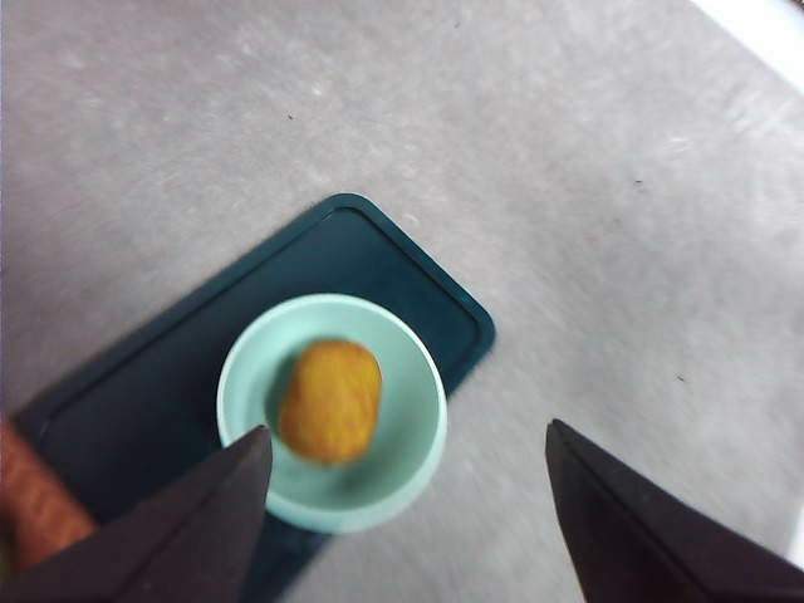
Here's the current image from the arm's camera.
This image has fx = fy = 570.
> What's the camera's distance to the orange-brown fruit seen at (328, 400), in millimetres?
308 mm
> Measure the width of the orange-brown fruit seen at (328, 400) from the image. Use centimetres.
5.2 cm
